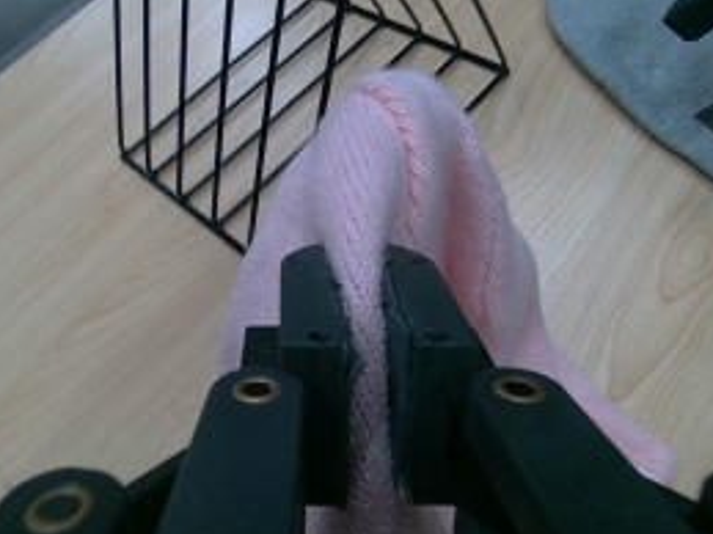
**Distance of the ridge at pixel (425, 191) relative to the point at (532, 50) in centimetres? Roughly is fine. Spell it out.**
thirty centimetres

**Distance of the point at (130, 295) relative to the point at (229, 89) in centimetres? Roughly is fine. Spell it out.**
sixteen centimetres

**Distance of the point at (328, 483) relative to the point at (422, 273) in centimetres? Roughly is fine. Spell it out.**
three centimetres

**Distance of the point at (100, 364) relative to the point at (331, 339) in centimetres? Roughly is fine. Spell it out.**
twenty-six centimetres

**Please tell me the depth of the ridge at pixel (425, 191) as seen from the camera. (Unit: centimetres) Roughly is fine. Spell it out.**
twelve centimetres

